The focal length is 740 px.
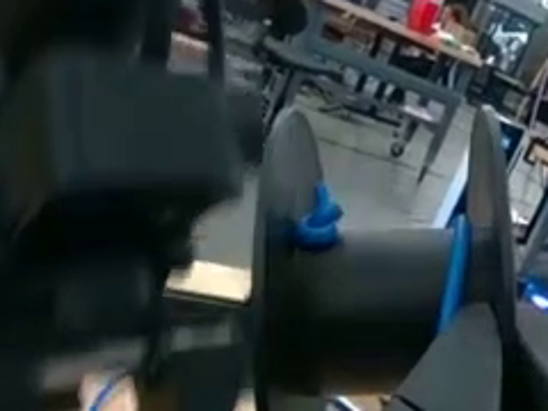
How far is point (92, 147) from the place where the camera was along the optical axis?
178mm

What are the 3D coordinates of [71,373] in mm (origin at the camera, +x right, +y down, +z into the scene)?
(-52, 44, 208)

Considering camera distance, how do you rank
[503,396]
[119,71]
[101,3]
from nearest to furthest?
[503,396]
[119,71]
[101,3]

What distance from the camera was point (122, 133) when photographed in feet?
0.601

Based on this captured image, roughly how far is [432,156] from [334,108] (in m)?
0.869

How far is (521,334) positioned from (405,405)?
0.077 feet

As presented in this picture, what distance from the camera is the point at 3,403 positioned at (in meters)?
0.194

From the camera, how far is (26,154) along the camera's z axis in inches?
7.39

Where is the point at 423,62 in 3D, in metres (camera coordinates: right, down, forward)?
(1.009, -0.959, 4.848)

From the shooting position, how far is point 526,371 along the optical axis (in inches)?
3.10

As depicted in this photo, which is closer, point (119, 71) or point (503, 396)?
point (503, 396)

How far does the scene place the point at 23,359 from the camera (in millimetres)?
199

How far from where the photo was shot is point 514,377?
0.270 feet

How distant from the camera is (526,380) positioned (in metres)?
0.079

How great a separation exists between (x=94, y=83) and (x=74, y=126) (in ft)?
0.041

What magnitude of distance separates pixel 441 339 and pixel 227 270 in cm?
73.0
